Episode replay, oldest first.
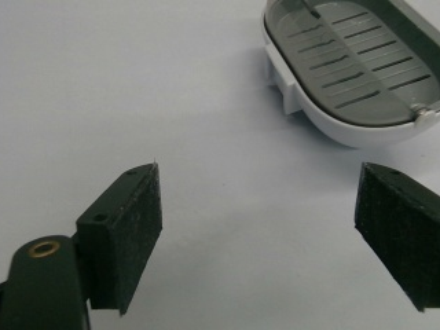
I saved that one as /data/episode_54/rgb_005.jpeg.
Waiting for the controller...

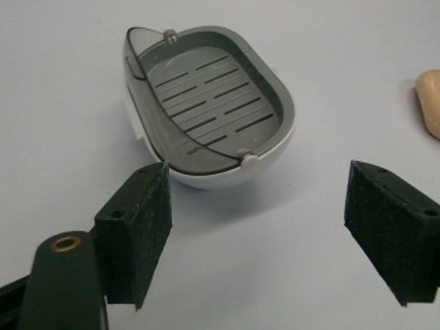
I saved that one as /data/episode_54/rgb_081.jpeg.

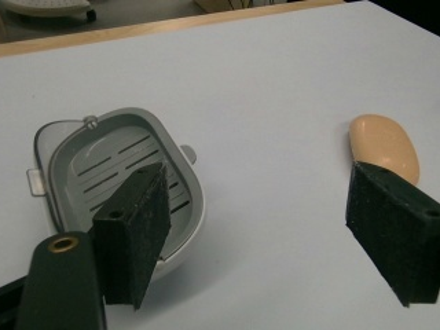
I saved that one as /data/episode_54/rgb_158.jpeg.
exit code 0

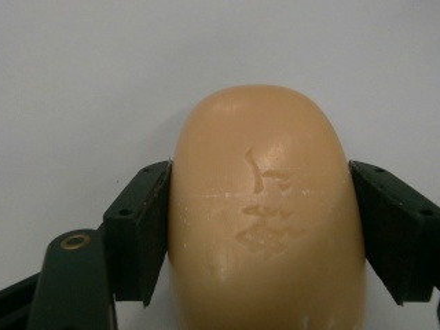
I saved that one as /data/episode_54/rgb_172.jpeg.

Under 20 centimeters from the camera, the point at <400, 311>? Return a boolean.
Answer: true
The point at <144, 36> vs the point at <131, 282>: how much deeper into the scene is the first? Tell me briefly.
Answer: The point at <144, 36> is 8.6 centimeters farther back.
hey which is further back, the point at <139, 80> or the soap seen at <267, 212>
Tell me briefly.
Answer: The point at <139, 80>, it's more distant.
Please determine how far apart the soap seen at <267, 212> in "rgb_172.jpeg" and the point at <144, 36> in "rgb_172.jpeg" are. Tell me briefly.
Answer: Just about 12.4 centimeters.
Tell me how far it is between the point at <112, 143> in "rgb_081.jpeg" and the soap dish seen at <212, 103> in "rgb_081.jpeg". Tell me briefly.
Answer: Close to 7.7 centimeters.
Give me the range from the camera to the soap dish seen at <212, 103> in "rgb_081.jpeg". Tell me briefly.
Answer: Around 19.5 centimeters.
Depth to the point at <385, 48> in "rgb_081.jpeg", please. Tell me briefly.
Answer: I'd say 34.1 centimeters.
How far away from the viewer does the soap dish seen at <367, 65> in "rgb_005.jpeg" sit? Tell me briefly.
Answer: I'd estimate 17.2 centimeters.
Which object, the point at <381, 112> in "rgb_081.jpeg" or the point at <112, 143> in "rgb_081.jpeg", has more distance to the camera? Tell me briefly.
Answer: Farther: the point at <381, 112> in "rgb_081.jpeg"
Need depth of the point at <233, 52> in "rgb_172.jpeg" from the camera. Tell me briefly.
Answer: The depth is 14.9 centimeters.
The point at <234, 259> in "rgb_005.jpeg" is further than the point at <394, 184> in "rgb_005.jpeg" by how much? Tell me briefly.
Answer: 5.6 centimeters more distance.
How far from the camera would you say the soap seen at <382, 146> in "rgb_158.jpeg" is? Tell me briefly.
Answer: The soap seen at <382, 146> in "rgb_158.jpeg" sits about 26.0 centimeters away.
